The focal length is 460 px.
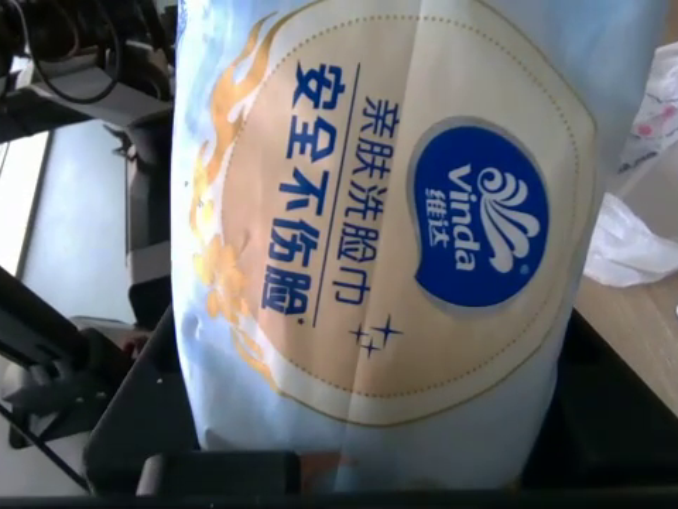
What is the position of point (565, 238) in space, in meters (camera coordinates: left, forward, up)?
(-0.032, 0.067, 0.002)

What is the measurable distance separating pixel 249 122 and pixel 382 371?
3.9cm

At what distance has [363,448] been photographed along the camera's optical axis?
67 mm

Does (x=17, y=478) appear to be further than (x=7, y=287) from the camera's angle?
Yes

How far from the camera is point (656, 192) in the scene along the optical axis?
52.6 centimetres

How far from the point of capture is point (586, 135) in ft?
0.21

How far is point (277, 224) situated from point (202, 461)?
0.112ft

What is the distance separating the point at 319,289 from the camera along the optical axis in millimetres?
63

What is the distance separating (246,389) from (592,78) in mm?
65

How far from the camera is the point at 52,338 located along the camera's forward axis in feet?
1.11

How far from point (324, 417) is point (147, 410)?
0.03 meters

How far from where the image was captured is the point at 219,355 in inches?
2.65

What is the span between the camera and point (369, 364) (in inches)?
2.53

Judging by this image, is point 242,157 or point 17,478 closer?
point 242,157

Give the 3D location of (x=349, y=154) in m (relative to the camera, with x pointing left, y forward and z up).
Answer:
(-0.001, 0.060, 0.013)

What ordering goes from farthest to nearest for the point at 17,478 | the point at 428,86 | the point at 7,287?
the point at 17,478 > the point at 7,287 > the point at 428,86

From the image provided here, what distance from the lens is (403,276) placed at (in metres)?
0.06

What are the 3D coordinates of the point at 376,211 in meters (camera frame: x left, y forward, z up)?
(-0.005, 0.062, 0.006)

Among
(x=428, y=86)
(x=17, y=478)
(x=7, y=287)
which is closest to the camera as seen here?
(x=428, y=86)

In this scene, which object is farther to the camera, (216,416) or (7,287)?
(7,287)

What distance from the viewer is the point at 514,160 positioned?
0.06 metres

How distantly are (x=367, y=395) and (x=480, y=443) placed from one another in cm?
2.0
